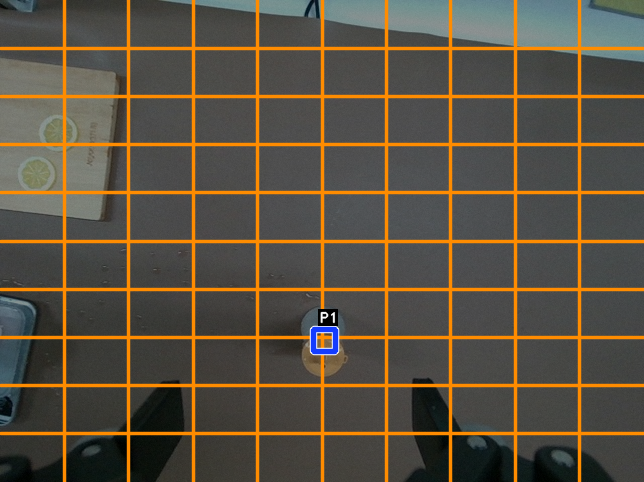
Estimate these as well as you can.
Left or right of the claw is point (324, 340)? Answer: right
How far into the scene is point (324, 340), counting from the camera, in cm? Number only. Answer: 48
